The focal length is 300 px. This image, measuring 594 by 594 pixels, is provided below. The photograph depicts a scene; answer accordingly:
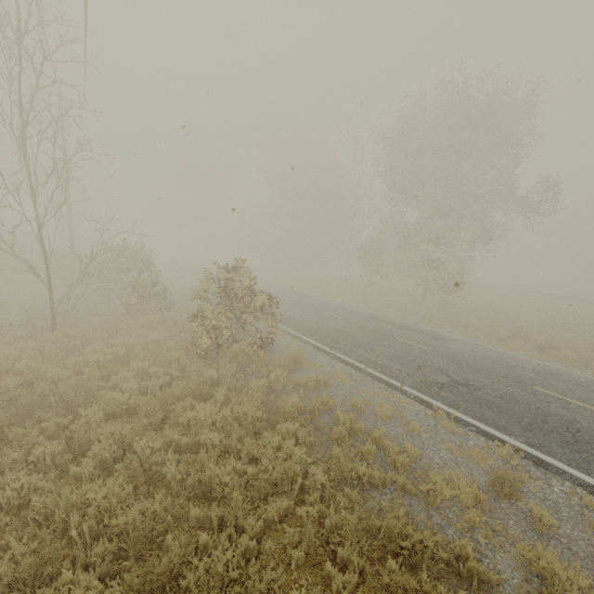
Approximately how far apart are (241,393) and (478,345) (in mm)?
10986

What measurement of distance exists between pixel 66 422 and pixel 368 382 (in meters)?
7.52

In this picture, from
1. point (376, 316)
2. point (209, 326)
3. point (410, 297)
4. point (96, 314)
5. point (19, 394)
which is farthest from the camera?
point (410, 297)

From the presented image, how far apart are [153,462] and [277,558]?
2476 millimetres

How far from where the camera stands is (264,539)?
4348 mm

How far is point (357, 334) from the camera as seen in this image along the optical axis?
13.2 m

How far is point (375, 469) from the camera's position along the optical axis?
5277mm

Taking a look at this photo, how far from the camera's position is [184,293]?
19.1m

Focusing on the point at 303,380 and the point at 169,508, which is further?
the point at 303,380

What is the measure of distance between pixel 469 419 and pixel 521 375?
4.40m

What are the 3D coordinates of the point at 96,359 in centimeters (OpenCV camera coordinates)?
(-576, 180, 855)

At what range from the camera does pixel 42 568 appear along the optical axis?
375 centimetres

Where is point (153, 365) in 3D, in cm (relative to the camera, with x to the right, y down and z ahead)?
(-420, 200, 870)

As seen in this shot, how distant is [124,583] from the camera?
3471mm

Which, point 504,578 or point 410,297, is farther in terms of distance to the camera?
point 410,297

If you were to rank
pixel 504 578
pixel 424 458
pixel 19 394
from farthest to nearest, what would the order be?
pixel 19 394 → pixel 424 458 → pixel 504 578

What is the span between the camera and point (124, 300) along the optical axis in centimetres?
1343

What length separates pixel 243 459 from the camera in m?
5.48

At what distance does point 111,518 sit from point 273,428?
3358mm

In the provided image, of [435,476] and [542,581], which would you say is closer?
[542,581]

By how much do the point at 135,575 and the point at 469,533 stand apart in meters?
4.40
